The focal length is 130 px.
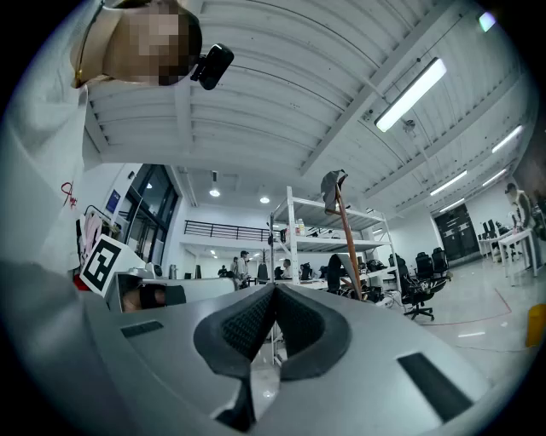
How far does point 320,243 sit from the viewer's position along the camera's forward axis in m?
1.429

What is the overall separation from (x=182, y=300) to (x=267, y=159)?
7.335ft

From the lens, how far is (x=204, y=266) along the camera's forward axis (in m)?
5.903

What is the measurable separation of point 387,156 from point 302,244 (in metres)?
2.364

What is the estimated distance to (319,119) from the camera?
1413 millimetres

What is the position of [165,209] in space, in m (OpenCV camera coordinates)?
(-4.659, -0.375, 4.456)

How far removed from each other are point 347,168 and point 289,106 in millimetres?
1588

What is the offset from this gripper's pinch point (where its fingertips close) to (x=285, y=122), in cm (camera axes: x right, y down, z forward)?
(13.7, -133.5, 136.2)

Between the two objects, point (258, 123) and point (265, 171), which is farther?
point (265, 171)

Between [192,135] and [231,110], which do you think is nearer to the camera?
[231,110]

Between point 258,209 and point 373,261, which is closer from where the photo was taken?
point 373,261

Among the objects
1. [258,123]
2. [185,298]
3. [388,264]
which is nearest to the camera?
[185,298]

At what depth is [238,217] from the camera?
6463mm

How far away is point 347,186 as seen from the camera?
2.721 m

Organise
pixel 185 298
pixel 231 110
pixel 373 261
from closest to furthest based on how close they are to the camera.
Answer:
pixel 185 298, pixel 231 110, pixel 373 261

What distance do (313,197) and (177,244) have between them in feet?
20.402

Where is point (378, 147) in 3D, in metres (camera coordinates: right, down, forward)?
(1.757, -1.218, 1.688)

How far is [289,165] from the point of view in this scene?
2.198m

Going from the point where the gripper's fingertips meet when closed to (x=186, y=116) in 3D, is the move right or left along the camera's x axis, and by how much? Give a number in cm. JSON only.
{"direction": "left", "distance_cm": 108.0}

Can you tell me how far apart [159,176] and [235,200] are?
3.410 metres

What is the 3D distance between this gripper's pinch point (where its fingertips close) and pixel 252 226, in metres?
6.447

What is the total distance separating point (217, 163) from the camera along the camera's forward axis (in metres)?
1.803

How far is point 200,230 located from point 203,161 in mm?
5180

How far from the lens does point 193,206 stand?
6239 mm

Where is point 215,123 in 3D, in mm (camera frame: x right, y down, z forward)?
(-810, -1284, 1414)

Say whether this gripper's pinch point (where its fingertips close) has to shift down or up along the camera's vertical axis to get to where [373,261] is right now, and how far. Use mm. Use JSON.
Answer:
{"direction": "down", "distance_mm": 629}

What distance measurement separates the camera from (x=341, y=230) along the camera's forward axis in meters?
2.294
